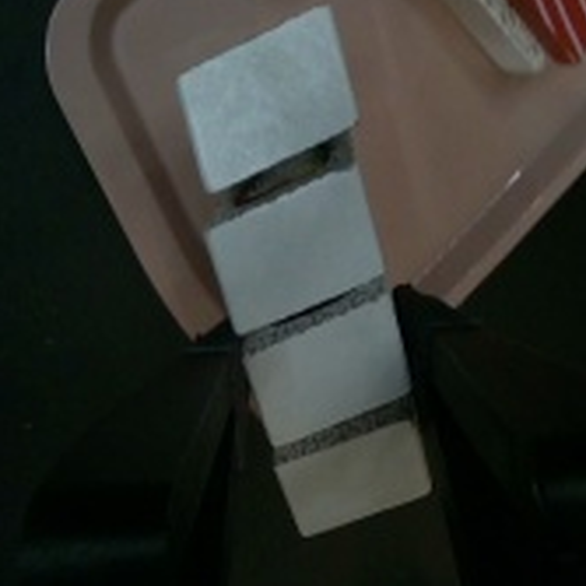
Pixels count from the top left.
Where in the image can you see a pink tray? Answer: (166, 12)
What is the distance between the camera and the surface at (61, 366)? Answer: Approx. 18.3 cm
